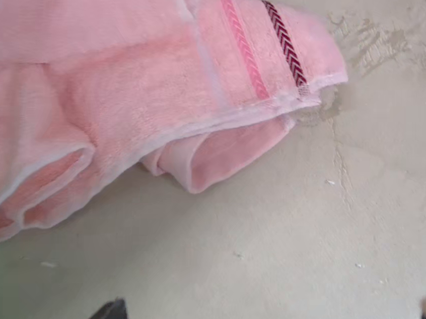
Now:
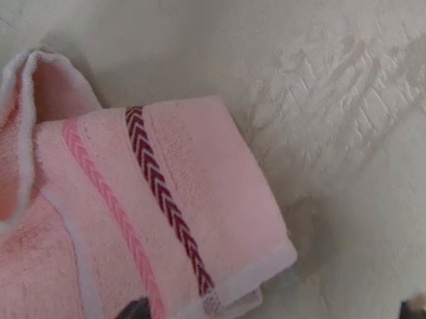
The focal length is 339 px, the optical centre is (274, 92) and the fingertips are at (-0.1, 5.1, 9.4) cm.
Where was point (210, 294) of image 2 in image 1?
[303, 85]
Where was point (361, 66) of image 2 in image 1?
[370, 32]
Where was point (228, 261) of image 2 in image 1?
[317, 72]
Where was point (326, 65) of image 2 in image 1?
[354, 27]
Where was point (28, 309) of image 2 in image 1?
[164, 80]
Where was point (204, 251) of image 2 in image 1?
[303, 66]
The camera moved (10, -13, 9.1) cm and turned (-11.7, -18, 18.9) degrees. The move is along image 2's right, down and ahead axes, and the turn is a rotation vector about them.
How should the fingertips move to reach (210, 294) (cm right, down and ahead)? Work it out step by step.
Same point in image 1: (303, 85)
Lens distortion: small
Without the rotation = (303, 85) rotated by (11.7, 18, -18.9) degrees = (401, -17)
Disparity in y = -17 − 294 = -311 px
Pixels from centre = -17 − 92 = -109 px
Depth = (focal length × move down − pixels from centre × move ahead) / disparity = (339 × (-13) − (-109) × 9.1) / (-311) = (-4407 − (-991.9)) / (-311) = -3415.1 / (-311) = 11.0 cm
Right of the camera ≈ -2.0 cm
Down from the camera ≈ 6.1 cm
Offset = (right, down, depth) − fingertips = (-2.0, 6.1, 11.0) − (-0.1, 5.1, 9.4) = (-1.9, 1.0, 1.6) cm
Between the fingers? maybe
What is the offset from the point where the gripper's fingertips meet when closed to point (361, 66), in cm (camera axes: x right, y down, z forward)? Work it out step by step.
Same point in image 1: (370, 32)
Lens distortion: small
Without the rotation = (370, 32) rotated by (11.7, 18, -18.9) degrees = (467, -113)
Disparity in y = -113 − 66 = -179 px
Pixels from centre = -113 − 92 = -205 px
Depth = (focal length × move down − pixels from centre × move ahead) / disparity = (339 × (-13) − (-205) × 9.1) / (-179) = (-4407 − (-1865.5)) / (-179) = -2541.5 / (-179) = 14.2 cm
Right of the camera = (x − centre x) × depth / focal length = (361 − 274) × 14.2 / 339 = 3.6 cm
Down from the camera = (y − centre y) × depth / focal length = (66 − 92) × 14.2 / 339 = -1.1 cm
Offset = (right, down, depth) − fingertips = (3.6, -1.1, 14.2) − (-0.1, 5.1, 9.4) = (3.7, -6.2, 4.8) cm
Between the fingers? no
